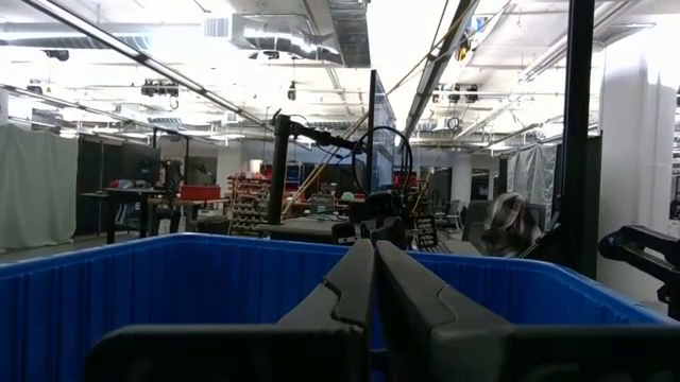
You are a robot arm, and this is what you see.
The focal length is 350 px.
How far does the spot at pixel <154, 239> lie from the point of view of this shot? roughly 0.513 m
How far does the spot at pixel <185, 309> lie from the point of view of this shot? roughly 0.536 m
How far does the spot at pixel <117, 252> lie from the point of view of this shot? roughly 0.440 m
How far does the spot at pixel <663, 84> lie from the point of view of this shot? roughly 2.897 m
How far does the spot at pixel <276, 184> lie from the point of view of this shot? roughly 1.221 m
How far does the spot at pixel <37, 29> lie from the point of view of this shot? roughly 3.866 m
